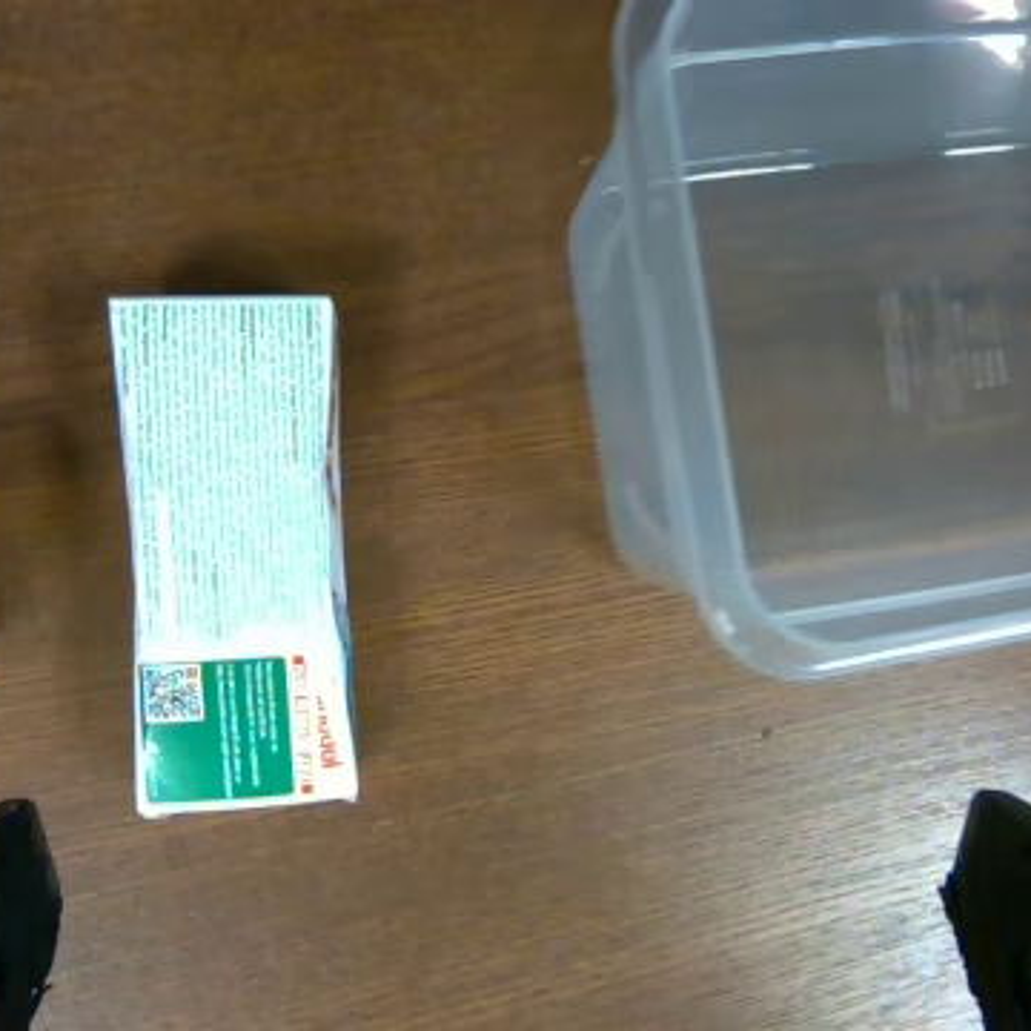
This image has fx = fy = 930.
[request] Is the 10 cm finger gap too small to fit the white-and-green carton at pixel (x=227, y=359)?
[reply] No.
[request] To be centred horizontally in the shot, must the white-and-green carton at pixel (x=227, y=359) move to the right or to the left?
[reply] Right.
